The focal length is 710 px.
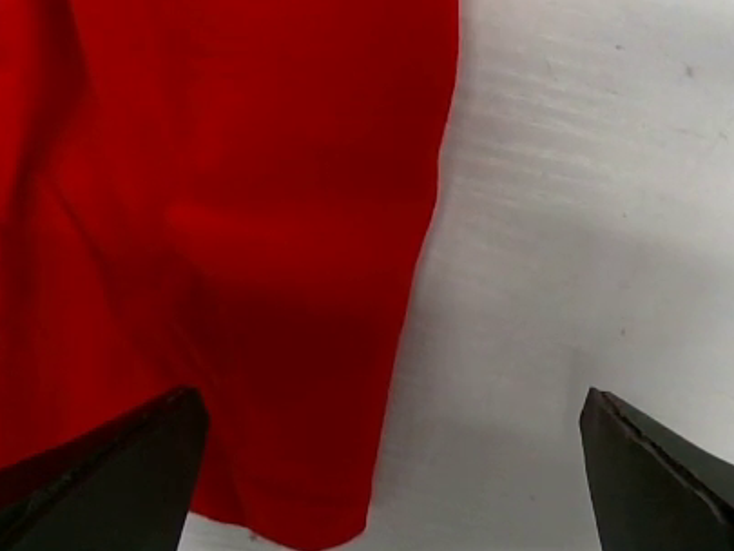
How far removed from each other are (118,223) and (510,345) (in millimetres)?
84

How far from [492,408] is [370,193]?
59mm

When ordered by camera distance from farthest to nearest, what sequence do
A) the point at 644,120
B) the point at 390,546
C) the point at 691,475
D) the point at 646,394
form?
the point at 390,546 > the point at 646,394 > the point at 644,120 > the point at 691,475

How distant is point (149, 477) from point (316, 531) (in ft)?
0.206

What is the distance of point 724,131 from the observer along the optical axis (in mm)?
131

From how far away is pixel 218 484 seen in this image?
0.555 feet

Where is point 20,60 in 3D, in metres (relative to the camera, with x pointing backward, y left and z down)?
(-0.131, 0.060, -0.037)

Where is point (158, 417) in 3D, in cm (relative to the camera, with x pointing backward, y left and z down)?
(-12.6, 3.6, 2.5)

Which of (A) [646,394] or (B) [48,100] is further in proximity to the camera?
(A) [646,394]

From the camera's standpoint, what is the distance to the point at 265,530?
17.1 centimetres

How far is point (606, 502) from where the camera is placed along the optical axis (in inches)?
5.05

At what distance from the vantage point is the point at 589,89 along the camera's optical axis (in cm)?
13.0

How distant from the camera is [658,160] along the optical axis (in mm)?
134

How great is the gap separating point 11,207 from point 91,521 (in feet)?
0.224

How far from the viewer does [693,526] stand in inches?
3.41

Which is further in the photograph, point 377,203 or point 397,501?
point 397,501

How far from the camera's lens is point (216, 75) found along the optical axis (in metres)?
0.129

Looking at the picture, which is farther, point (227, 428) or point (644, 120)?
point (227, 428)

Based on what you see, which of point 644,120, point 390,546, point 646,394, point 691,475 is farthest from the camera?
point 390,546

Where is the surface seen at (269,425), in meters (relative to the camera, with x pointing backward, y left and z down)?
(-0.161, 0.022, 0.034)

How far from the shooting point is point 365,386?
0.156 meters

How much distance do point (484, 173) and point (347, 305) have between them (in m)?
0.038

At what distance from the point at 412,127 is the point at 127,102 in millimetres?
51
